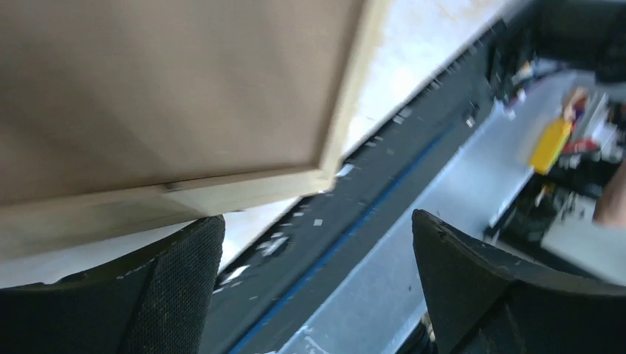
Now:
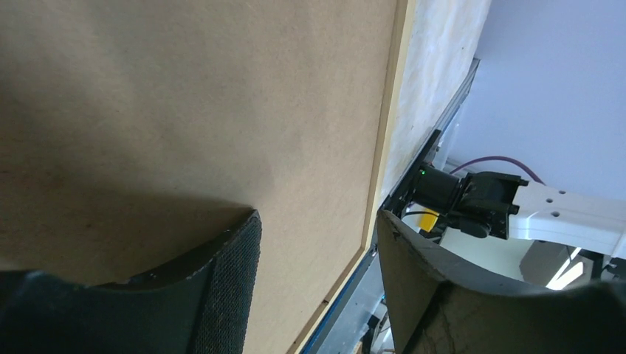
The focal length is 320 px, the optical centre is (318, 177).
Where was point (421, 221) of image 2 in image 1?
[532, 156]
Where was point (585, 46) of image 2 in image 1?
out of view
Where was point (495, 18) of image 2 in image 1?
out of view
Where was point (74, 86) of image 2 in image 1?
out of view
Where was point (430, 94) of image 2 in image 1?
out of view
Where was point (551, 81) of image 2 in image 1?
out of view
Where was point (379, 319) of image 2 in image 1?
hidden
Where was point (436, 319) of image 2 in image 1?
on the gripper
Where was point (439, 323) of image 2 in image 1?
on the gripper
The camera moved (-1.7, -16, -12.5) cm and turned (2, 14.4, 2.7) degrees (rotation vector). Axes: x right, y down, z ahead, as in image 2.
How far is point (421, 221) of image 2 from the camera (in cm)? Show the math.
Same point in image 1: (532, 156)
Lens distortion: small
Without the rotation = (532, 156) rotated by (-2, -14.4, -2.7) degrees = (429, 162)
Parallax in y = 162 - 221 = -59 px
Pixels from centre = 162 - 177 = -15 px
Depth = (focal length · move down - pixels from centre · move ahead) / parallax = (320 · (-16) - (-15) · (-12.5)) / (-59) = (-5120 - 187.5) / (-59) = -5307.5 / (-59) = 90.0 cm
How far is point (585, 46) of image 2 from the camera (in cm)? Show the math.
Same point in image 1: out of view, so can't triangulate
Depth by eye ≈ 51.8 cm
